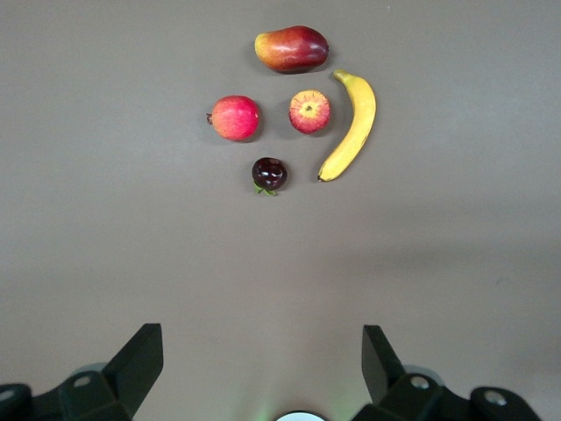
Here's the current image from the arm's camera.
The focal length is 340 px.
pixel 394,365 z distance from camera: 116 mm
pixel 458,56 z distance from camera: 576 mm
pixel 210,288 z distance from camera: 669 mm
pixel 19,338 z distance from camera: 712 mm
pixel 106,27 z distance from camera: 604 mm
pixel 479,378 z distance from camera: 665 mm
